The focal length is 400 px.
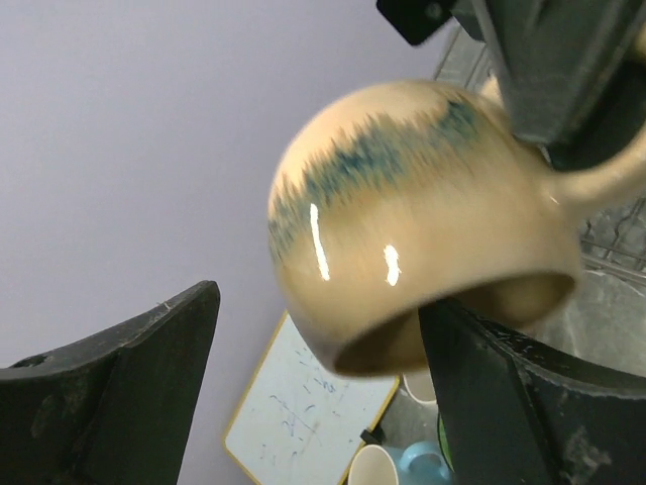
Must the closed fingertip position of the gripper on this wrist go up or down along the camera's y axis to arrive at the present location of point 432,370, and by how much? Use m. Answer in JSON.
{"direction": "down", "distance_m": 0.026}

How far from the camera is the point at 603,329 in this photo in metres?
0.38

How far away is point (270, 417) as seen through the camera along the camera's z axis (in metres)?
0.64

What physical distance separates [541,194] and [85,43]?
23.52 inches

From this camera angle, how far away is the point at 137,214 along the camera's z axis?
57.1cm

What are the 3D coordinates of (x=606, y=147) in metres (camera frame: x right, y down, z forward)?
(0.079, -0.027, 0.108)

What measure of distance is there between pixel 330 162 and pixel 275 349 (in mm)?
582

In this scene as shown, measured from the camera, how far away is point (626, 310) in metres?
0.37

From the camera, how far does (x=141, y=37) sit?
0.54m

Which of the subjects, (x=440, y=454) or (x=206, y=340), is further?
(x=440, y=454)

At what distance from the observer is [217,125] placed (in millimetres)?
601

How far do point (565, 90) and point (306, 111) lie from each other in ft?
1.98

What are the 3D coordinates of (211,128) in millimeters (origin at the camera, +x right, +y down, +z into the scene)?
(-168, -177, 598)

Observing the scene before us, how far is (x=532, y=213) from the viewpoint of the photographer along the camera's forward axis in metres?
0.10

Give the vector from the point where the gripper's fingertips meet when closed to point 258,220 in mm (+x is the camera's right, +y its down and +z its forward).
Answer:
(-106, -59, 508)

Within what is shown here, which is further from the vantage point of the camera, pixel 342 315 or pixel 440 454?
pixel 440 454

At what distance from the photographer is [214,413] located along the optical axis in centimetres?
67.8

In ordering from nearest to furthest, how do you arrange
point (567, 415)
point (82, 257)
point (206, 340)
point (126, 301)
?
point (567, 415), point (206, 340), point (82, 257), point (126, 301)

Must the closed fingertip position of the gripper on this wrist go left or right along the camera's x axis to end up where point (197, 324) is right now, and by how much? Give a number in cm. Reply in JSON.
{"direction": "left", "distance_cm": 4.0}

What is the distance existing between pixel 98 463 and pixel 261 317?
625 millimetres

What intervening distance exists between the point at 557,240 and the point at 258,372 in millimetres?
620

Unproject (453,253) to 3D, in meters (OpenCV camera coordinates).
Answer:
(0.032, 0.002, 0.096)

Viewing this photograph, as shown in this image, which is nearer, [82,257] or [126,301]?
[82,257]

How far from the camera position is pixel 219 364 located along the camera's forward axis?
668 mm

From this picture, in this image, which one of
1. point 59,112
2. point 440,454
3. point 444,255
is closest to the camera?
point 444,255

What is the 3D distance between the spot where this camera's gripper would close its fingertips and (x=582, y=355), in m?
0.36
